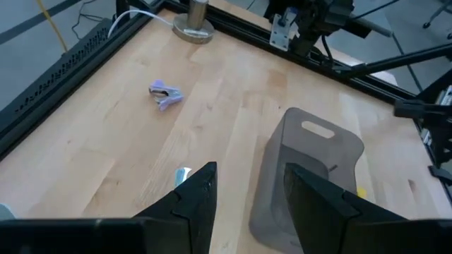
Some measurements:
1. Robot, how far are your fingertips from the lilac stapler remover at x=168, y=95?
about 12.0 inches
